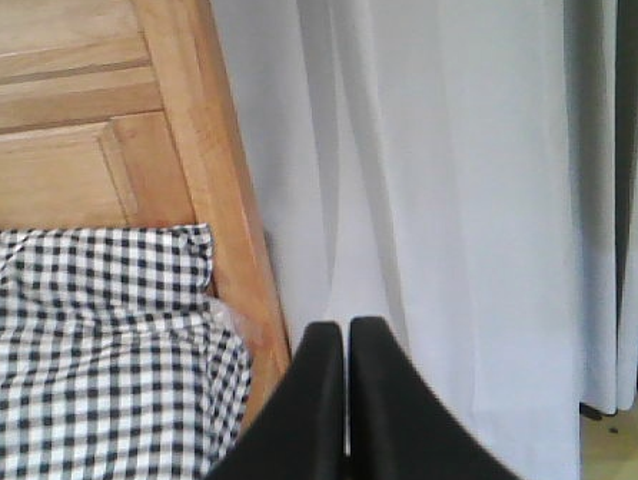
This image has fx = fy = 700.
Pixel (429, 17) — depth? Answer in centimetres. 82.2
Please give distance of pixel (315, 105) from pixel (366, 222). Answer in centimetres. 16.9
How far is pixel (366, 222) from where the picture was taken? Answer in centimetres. 94.1
